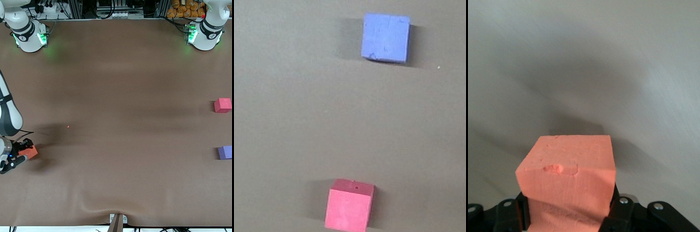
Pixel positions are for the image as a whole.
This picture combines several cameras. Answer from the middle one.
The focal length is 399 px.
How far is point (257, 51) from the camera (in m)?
0.600
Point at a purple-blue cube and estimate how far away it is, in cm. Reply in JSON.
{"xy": [386, 38], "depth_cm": 53.6}
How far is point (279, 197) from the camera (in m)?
0.630
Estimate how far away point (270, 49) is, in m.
0.599
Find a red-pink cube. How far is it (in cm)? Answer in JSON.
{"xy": [348, 207], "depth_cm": 57.0}
